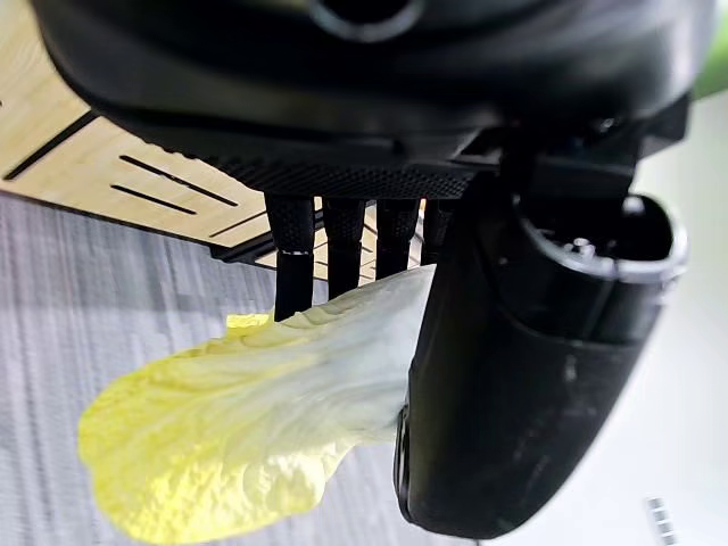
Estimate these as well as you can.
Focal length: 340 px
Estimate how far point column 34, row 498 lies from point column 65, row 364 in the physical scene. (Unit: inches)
9

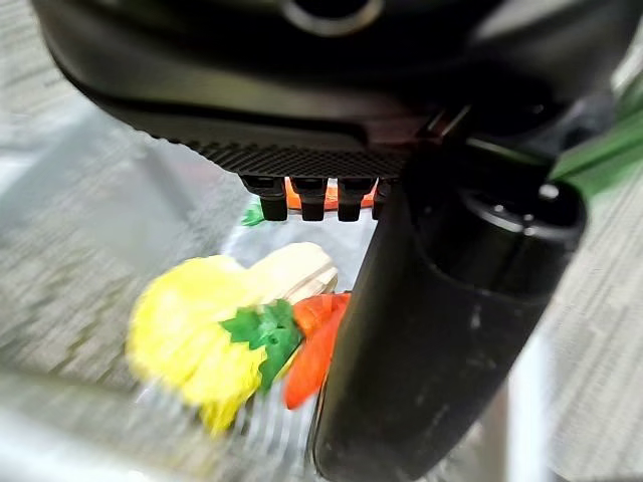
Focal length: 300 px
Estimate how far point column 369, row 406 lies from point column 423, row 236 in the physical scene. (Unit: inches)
2

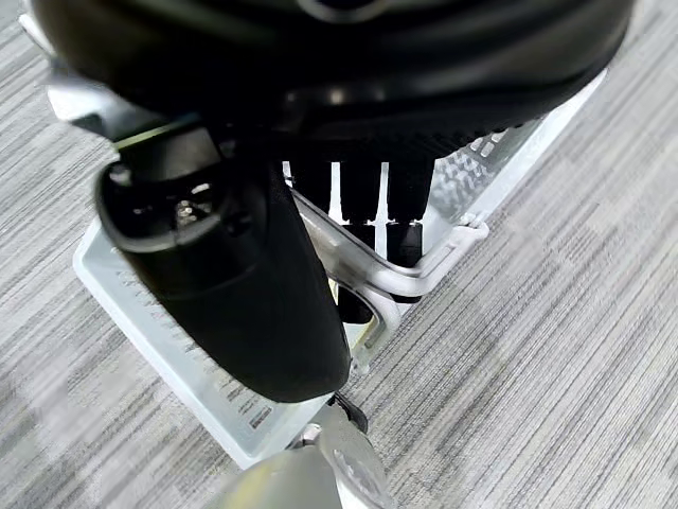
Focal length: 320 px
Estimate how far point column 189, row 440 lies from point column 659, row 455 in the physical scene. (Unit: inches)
31

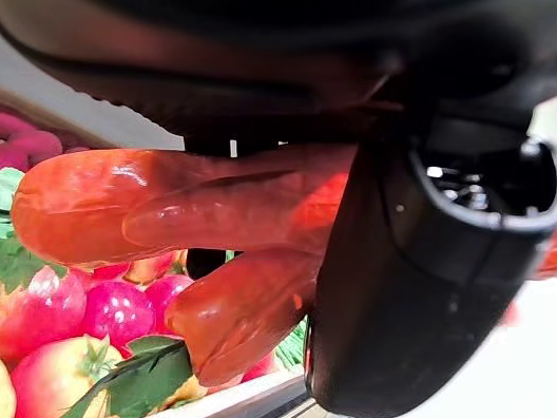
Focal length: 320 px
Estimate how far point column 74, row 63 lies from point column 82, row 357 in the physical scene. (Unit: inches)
9

